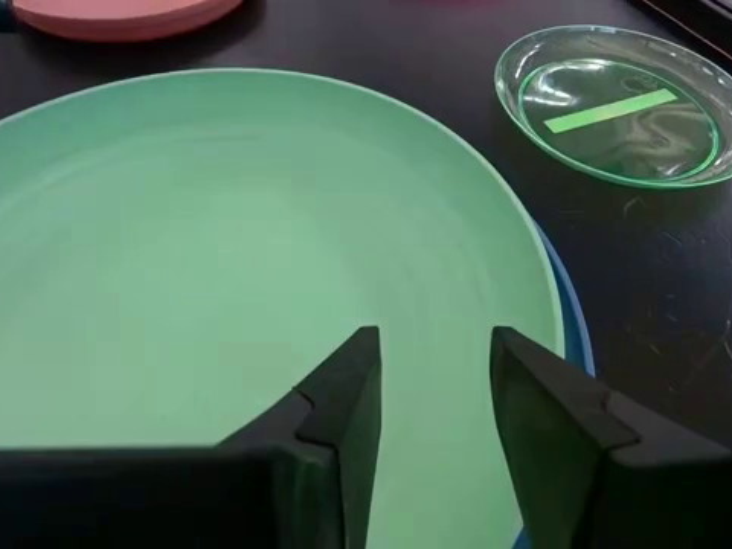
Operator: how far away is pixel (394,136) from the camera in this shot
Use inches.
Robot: 9.1 inches
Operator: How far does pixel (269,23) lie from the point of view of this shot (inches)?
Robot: 14.0 inches
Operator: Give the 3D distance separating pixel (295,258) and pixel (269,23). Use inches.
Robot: 8.9 inches
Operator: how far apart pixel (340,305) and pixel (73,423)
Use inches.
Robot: 4.0 inches
